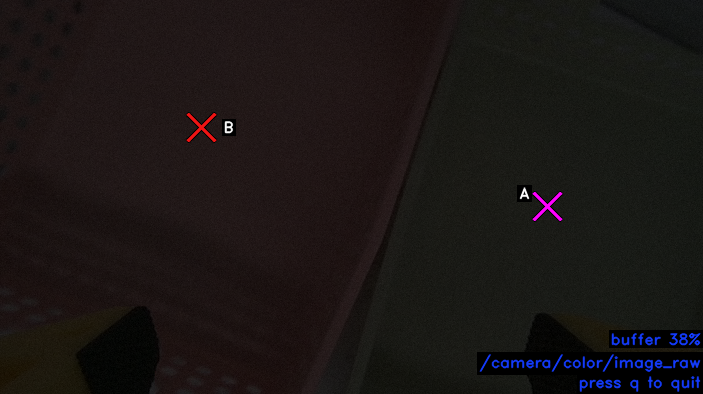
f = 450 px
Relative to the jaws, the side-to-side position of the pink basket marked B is 9 cm left.
